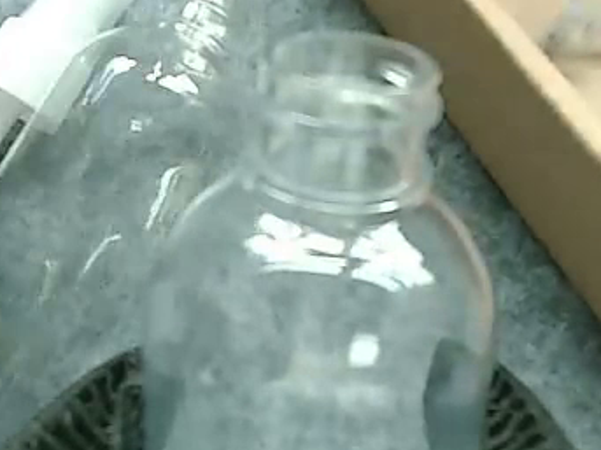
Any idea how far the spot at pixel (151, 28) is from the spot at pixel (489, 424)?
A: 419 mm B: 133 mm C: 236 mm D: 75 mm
B
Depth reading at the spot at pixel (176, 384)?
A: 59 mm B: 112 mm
B
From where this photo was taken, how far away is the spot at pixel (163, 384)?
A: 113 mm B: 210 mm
A
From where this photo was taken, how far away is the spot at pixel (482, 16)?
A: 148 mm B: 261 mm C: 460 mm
A
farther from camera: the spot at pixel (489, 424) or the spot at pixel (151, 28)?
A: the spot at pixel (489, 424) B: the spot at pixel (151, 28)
B
